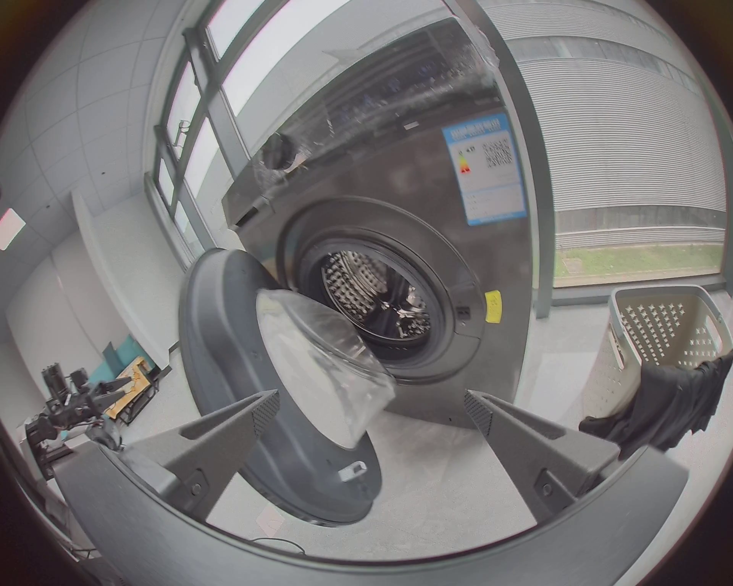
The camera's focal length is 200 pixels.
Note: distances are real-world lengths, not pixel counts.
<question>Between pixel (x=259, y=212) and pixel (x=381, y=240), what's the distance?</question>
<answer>26.3 cm</answer>
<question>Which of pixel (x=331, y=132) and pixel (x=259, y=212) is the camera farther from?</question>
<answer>Pixel (x=259, y=212)</answer>
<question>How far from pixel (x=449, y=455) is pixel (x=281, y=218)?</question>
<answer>73.5 cm</answer>
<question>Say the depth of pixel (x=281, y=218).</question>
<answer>33.8 cm</answer>
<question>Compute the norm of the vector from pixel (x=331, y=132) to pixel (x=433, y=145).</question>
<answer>12.6 cm</answer>
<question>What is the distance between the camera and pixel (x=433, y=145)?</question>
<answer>17.3 cm</answer>
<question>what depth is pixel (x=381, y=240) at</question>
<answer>28.1 cm</answer>
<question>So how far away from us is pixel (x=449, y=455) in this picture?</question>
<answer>44.7 cm</answer>
